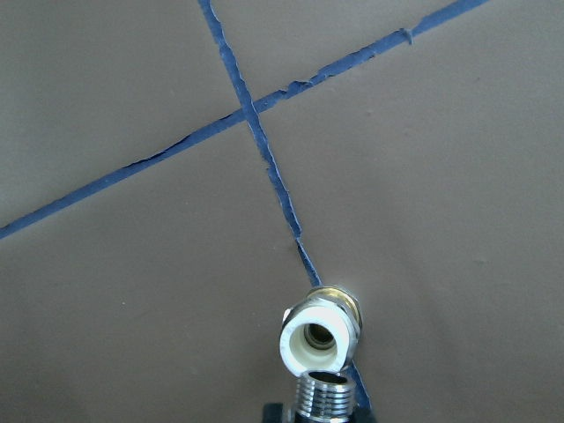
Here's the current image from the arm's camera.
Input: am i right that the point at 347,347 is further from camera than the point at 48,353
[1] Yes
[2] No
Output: 2
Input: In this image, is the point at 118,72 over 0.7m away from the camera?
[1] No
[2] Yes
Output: 1
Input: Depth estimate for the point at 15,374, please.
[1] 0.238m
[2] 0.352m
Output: 2
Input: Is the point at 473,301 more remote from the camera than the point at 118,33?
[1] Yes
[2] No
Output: 2
